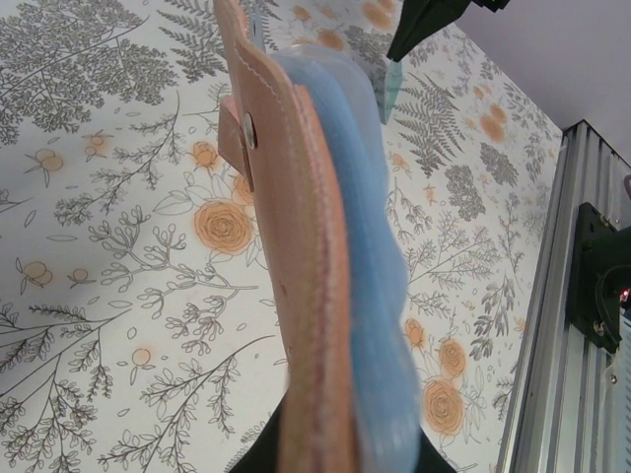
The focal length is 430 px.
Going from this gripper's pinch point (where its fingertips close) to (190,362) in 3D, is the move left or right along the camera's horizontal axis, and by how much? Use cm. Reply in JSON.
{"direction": "left", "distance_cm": 7.6}

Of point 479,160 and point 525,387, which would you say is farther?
point 479,160

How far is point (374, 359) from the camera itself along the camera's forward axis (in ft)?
0.225

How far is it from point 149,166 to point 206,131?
0.053 m

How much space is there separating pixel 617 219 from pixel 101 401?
0.647 meters

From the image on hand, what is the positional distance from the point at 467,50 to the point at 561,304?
1.195 ft

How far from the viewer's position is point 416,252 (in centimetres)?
36.3

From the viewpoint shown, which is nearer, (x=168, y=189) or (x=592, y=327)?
(x=168, y=189)

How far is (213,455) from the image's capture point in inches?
8.91

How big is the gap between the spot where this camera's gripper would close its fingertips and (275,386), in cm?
17.4

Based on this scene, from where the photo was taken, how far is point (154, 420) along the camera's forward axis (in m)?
0.221

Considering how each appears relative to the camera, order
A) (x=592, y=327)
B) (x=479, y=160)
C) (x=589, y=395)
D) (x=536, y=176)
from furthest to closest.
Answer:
(x=536, y=176) → (x=479, y=160) → (x=592, y=327) → (x=589, y=395)

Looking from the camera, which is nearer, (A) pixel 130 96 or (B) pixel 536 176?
(A) pixel 130 96

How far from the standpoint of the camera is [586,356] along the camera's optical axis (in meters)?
0.412

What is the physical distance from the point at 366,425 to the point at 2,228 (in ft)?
0.777

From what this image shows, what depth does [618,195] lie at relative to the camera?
0.612m

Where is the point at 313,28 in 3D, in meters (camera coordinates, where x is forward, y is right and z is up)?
(0.429, -0.002, 0.210)

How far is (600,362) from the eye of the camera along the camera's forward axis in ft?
1.356

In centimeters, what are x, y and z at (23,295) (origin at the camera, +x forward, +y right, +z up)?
(21.8, -14.5, -2.9)

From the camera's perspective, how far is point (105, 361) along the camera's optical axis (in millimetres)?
222

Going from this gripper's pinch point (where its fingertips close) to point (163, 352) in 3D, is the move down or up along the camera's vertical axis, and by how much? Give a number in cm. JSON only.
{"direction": "down", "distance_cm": 2.9}

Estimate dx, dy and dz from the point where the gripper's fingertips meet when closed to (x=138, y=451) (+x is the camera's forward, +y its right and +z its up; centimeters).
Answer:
(11.7, -9.3, -7.1)

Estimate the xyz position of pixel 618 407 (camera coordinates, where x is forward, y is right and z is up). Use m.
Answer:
(0.398, 0.295, -0.166)

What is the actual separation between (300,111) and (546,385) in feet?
1.269

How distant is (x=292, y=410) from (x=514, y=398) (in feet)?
1.128

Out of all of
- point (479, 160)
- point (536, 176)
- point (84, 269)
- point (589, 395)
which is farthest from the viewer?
point (536, 176)

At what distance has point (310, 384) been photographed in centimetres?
6.6
